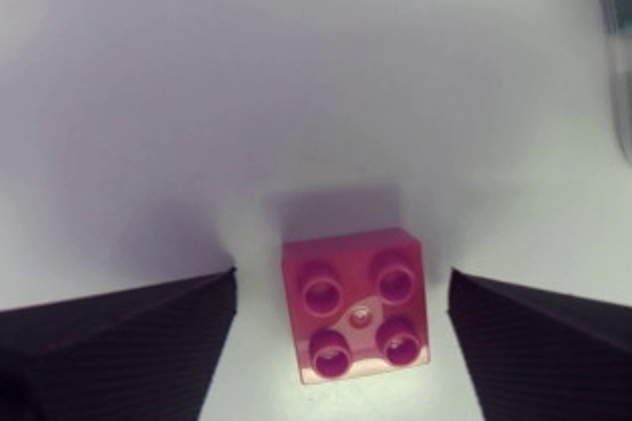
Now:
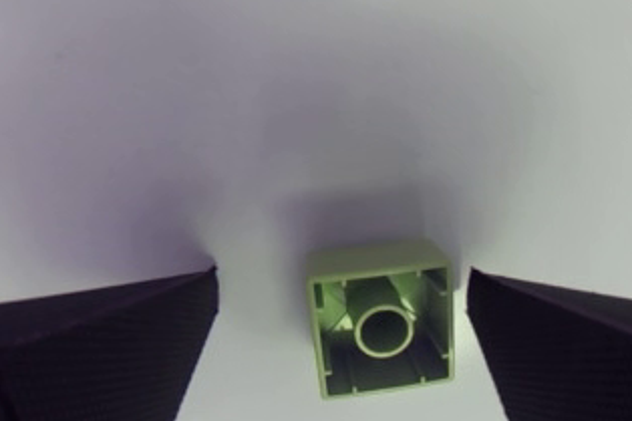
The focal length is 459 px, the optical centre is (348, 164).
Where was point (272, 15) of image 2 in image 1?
hidden
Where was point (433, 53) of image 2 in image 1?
hidden
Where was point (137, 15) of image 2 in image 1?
out of view
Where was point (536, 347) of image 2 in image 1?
on the gripper
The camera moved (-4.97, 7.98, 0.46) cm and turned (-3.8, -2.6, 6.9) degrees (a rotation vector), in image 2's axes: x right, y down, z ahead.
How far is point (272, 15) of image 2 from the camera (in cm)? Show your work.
In image 1: hidden, so can't triangulate
Depth ≈ 10.9 cm
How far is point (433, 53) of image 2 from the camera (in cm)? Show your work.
In image 1: hidden, so can't triangulate
Depth ≈ 11.4 cm
